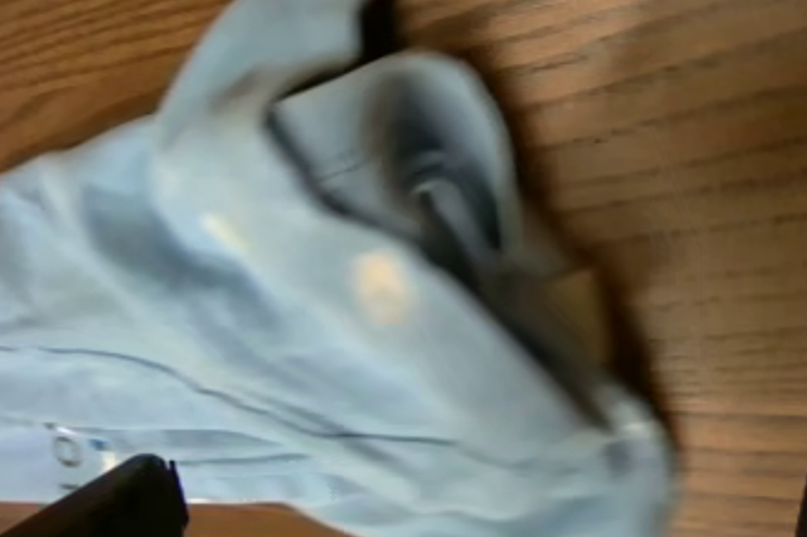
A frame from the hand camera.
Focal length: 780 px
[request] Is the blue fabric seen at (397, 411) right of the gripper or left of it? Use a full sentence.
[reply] To line up with the blue fabric, the gripper must shift left.
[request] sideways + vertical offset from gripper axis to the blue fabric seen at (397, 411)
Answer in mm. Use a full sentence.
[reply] Move the gripper 27 mm to the left and 73 mm down.
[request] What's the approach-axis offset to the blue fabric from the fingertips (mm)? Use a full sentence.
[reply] Projected onto the approach axis, the distance from the fingertips to the blue fabric comes to 107 mm.
